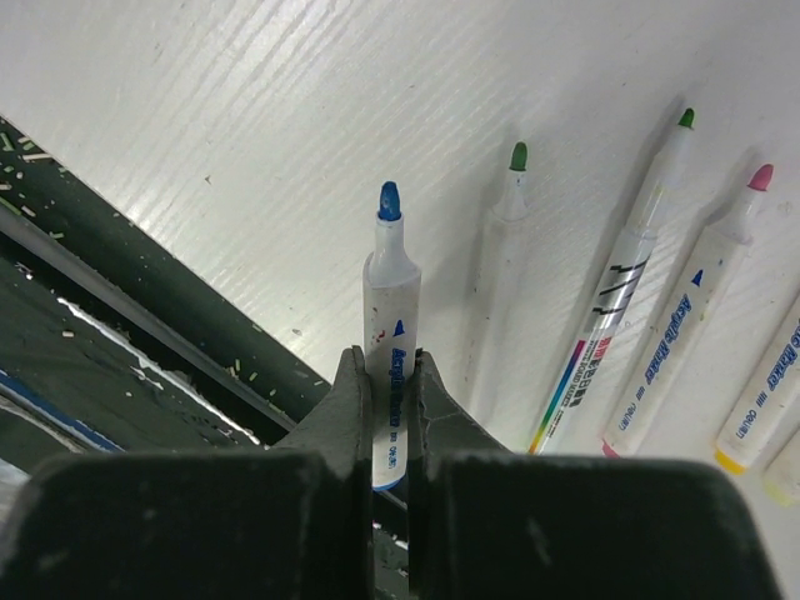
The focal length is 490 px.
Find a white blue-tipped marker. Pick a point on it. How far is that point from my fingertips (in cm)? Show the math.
Where the fingertips would meet: at (393, 356), depth ≈ 14.9 cm
White blue-tipped marker: at (390, 300), depth ≈ 10.2 cm
Forward = object depth - fingertip depth = 10.2 - 14.9 = -4.7 cm
Right of the fingertips ≈ 0.0 cm
Down from the fingertips ≈ -1.7 cm
Total distance = √(forward² + right² + down²) = √((-4.7)² + 0.0² + (-1.7)²) = 5.0 cm
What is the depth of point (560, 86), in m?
0.125
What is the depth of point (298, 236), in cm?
15.7
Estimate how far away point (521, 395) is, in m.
0.179
